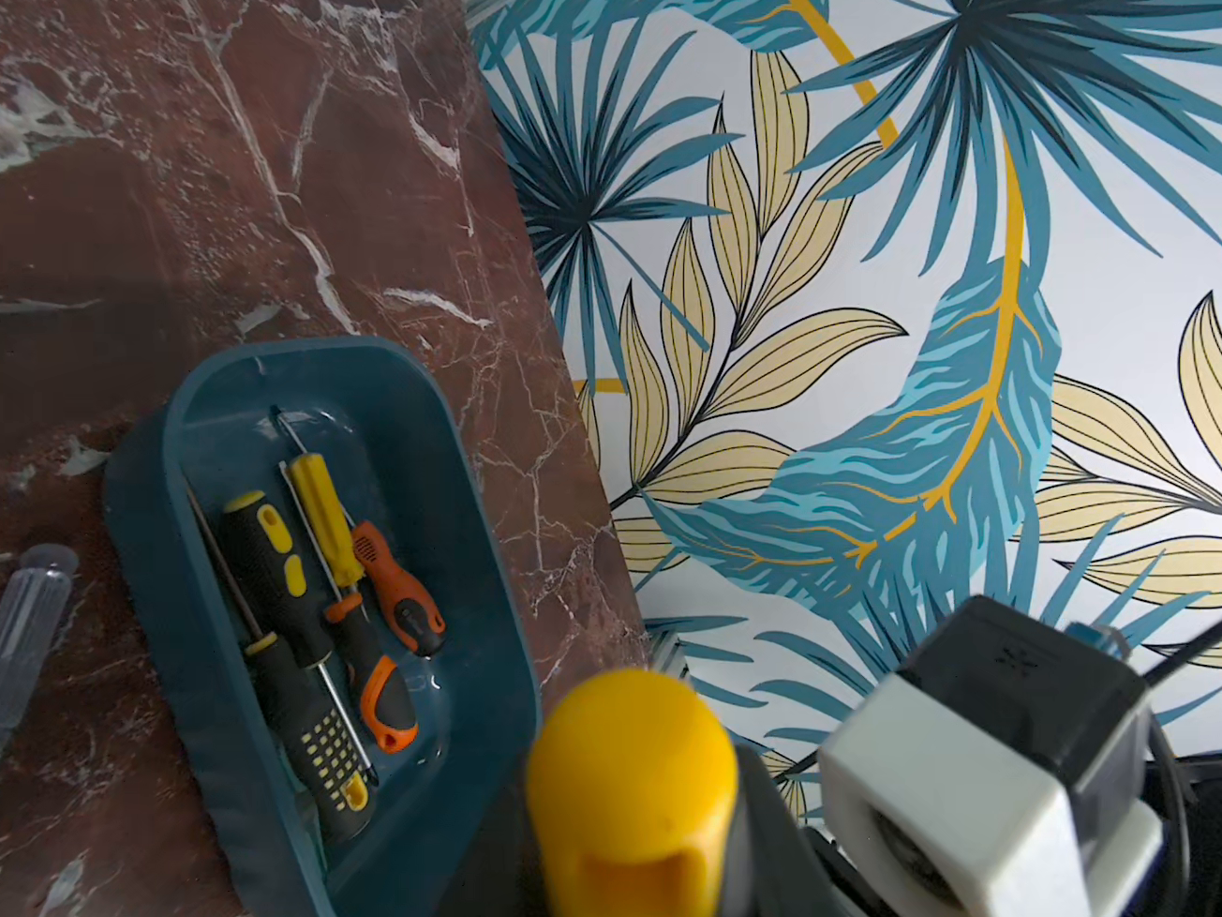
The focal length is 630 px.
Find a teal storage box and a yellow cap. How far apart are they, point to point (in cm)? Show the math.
Teal storage box: pixel (356, 894), depth ~ 28.8 cm
Yellow cap: pixel (631, 758), depth ~ 6.5 cm
Difference in the image plane ~ 21.4 cm
Depth difference = 28.8 - 6.5 = 22.3 cm
Total distance = sqrt(difference in the image plane**2 + depth difference**2) = sqrt(21.4**2 + 22.3**2) = 30.9 cm
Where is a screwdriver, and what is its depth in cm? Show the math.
Location: (412, 617)
Edge pixels: (284, 465), (433, 654)
Span in the image = sqrt((433 - 284)**2 + (654 - 465)**2) = 241 px
Actual span ~ 12.8 cm
Depth = focal length * actual span / span in the image = 630 * 12.8 / 241 = 33.5 cm
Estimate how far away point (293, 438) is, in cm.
33.9
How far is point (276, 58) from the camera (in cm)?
40.8
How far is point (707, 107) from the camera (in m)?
0.662
